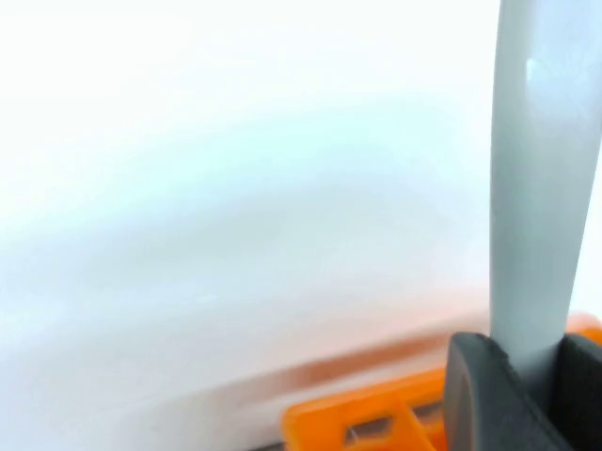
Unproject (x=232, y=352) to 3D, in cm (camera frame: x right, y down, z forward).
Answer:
(-3.9, 7.2, 34.1)

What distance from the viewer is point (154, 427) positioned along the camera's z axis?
36.5cm

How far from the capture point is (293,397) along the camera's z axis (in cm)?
39.2

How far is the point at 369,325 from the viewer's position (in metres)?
0.36

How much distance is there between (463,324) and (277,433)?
153mm

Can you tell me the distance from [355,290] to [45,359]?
173mm

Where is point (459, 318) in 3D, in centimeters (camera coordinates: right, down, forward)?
(11.0, 5.8, 38.9)

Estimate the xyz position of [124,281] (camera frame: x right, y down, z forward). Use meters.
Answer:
(-0.085, 0.024, 0.281)

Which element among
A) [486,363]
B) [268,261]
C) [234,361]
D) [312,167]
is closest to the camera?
[486,363]

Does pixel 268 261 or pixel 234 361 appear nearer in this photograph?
pixel 268 261

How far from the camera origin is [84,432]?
0.35 metres

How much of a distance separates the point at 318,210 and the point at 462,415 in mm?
195

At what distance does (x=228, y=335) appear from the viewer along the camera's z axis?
0.33 m

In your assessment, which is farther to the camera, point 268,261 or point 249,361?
point 249,361

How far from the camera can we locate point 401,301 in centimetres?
35.8

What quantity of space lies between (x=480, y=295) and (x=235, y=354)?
0.546ft

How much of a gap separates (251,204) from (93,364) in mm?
129

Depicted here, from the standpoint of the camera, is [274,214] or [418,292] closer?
[274,214]

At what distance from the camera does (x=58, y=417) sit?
1.091 ft

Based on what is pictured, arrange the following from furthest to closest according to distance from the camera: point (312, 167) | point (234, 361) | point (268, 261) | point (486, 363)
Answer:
point (234, 361)
point (268, 261)
point (312, 167)
point (486, 363)

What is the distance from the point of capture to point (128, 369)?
1.059 feet

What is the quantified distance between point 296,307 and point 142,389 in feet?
0.34

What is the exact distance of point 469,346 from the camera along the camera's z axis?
10.4 cm
